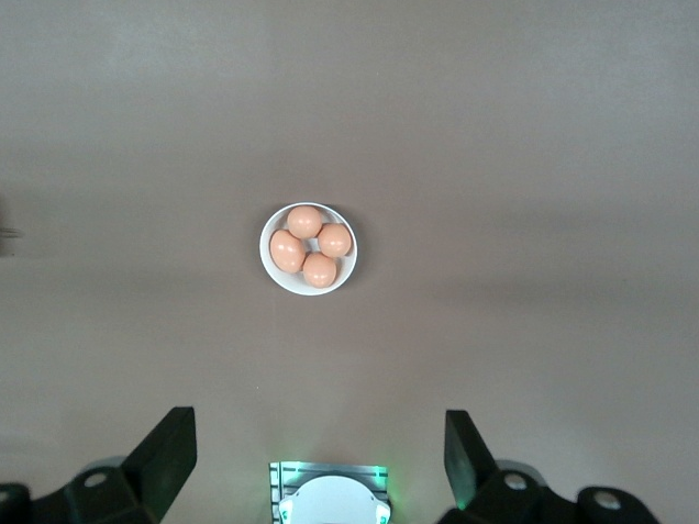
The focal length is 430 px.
Q: What distance is the surface at (584, 38) from the camera at?
A) 73.4 cm
B) 29.9 cm
C) 46.9 cm
D) 114.9 cm
A: C
Q: For the log: distance between the surface at (96, 413) and the surface at (450, 56)?
A) 73.3 cm
B) 111.9 cm
C) 170.8 cm
A: A
Q: Distance between the surface at (584, 38) and the surface at (643, 428) please
A) 80.6 cm
B) 56.8 cm
C) 40.0 cm
A: B
Q: What's the depth to the surface at (450, 56)?
A) 78.3 cm
B) 48.1 cm
A: B
Q: From the surface at (354, 211), how far is the surface at (313, 209)?
A) 10.4 cm
B) 6.1 cm
A: B
Q: Determine whether the surface at (313, 209) is positioned at a distance of less than 90 cm from the camera.
A) No
B) Yes
A: B
Q: I'd like the distance from the camera to the surface at (643, 428).
A) 39.5 cm
B) 24.3 cm
C) 104.5 cm
D) 64.3 cm
A: D
Q: what depth is the surface at (96, 413) at
A) 67.7 cm
B) 125.3 cm
A: A
